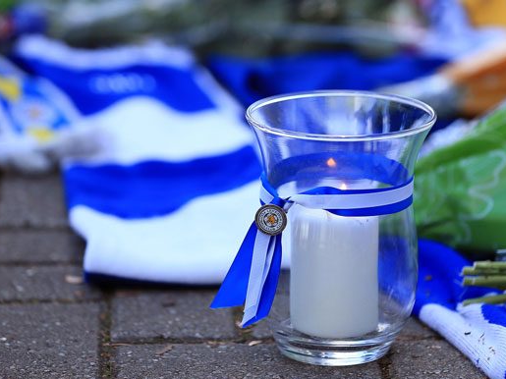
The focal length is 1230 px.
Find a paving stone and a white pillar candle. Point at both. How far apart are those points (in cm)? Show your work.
Paving stone: pixel (226, 367), depth ≈ 93.3 cm
White pillar candle: pixel (333, 273), depth ≈ 89.6 cm
Offset across the image ≈ 10.9 cm
Depth offset = 93.3 − 89.6 = 3.7 cm
Straight-line distance = √(offset across the image² + depth offset²) = √(10.9² + 3.7²) = 11.5 cm
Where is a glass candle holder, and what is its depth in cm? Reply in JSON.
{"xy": [334, 247], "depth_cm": 89.2}
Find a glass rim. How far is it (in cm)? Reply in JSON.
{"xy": [340, 93], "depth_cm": 96.4}
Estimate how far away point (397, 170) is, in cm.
90.6
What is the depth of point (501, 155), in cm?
112.8
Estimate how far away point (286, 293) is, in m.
0.933
